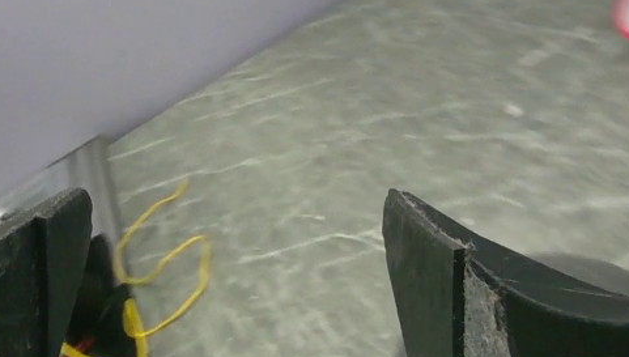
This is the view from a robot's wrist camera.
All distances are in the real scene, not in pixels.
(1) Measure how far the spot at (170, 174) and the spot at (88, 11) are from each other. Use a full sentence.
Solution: Measured point to point, the spot at (170, 174) and the spot at (88, 11) are 23.3 centimeters apart.
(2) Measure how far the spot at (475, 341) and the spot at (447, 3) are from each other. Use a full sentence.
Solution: Measured point to point, the spot at (475, 341) and the spot at (447, 3) are 69.3 centimeters apart.
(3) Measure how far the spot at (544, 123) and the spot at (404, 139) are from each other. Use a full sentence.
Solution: Measured point to point, the spot at (544, 123) and the spot at (404, 139) are 13.4 centimeters apart.
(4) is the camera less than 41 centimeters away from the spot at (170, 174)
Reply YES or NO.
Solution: NO
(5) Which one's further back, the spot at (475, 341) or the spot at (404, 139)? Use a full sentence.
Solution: Given the spot at (475, 341) and the spot at (404, 139), the farther one from the lens is the spot at (404, 139).
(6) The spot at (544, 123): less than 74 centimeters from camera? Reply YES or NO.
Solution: YES
